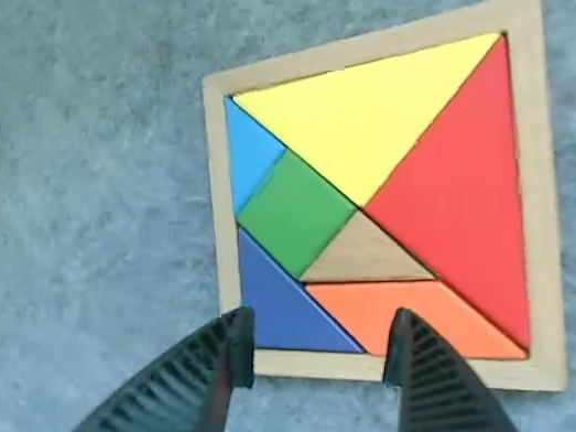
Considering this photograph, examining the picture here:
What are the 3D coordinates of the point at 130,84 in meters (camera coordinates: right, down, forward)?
(-0.072, -0.060, 0.228)

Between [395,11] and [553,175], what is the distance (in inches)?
2.99

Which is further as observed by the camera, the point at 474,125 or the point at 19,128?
the point at 19,128

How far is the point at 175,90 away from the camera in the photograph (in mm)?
217

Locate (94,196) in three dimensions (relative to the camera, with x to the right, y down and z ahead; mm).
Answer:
(-93, -9, 240)

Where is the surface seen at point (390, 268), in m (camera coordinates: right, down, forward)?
(0.035, 0.018, 0.169)

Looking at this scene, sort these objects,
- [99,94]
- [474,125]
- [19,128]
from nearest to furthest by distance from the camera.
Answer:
[474,125]
[99,94]
[19,128]

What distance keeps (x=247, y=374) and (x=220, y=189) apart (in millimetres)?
97

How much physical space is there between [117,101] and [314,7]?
10.2 cm

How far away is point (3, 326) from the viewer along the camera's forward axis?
272 millimetres

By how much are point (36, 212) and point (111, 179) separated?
55 mm

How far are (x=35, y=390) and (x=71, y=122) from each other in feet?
0.468

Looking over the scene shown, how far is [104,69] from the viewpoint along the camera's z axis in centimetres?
23.5

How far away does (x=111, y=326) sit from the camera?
23.8cm

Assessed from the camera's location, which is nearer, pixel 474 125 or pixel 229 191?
pixel 474 125

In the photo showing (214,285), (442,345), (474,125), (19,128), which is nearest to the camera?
(442,345)

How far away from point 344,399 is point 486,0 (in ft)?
0.479

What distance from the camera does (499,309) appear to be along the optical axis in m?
0.153

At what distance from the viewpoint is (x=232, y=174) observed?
0.641 ft

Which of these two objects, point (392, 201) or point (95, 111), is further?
point (95, 111)

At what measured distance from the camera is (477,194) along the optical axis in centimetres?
15.6

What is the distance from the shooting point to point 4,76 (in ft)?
0.875

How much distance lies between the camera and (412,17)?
17.1cm
